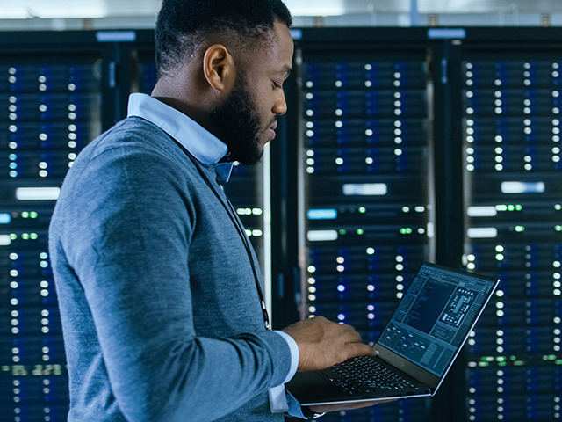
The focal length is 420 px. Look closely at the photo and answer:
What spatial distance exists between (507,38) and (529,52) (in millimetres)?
161

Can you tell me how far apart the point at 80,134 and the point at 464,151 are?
172 centimetres

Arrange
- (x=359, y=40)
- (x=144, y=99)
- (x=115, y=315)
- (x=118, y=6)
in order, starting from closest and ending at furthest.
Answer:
(x=115, y=315) → (x=144, y=99) → (x=359, y=40) → (x=118, y=6)

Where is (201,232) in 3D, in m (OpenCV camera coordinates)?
(-0.12, 0.03, 0.63)

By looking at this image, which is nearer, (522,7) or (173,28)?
(173,28)

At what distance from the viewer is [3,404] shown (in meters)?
1.81

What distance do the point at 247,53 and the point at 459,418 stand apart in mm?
1796

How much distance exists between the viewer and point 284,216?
180 cm

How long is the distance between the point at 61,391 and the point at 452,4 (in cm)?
288

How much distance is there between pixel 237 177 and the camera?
190cm

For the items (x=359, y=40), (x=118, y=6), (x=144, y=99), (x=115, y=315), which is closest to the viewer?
(x=115, y=315)

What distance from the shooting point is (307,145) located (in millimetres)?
1886

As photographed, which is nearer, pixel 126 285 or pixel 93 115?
pixel 126 285

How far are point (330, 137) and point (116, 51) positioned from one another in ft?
3.29

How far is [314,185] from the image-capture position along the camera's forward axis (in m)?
1.90

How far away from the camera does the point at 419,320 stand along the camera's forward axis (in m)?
0.99

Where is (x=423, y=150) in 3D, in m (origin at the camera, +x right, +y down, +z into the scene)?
(0.65, -0.27, 1.90)

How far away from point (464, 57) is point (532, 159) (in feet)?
1.83

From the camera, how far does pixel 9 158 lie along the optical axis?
1.84 meters

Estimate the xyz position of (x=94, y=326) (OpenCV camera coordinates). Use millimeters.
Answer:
(-274, 169, 612)

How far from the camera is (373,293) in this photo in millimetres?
1896

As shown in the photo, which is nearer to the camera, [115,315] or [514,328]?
[115,315]

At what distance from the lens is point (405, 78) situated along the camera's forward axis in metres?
1.89
